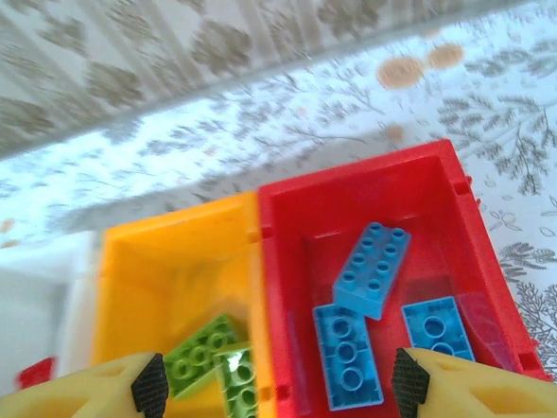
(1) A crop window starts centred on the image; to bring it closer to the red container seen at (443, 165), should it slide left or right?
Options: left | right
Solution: right
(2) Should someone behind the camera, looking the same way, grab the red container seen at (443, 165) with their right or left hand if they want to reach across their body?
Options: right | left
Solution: left
